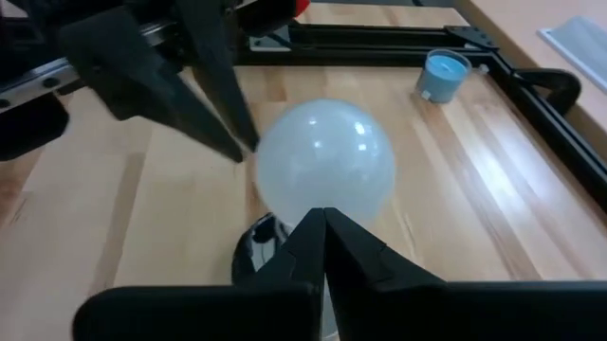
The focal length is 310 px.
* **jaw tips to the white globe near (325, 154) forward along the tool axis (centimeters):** 1.2
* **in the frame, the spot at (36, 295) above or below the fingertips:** below
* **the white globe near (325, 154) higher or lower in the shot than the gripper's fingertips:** higher
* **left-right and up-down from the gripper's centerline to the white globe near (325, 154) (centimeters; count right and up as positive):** (-0.2, +2.1)
